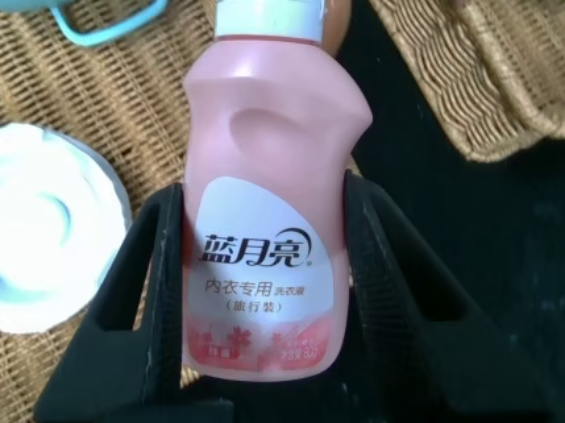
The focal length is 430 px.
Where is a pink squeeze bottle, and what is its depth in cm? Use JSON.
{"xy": [279, 110], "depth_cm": 10.2}
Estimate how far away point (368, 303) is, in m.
0.10
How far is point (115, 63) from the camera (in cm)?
26.8
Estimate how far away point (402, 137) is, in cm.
28.0
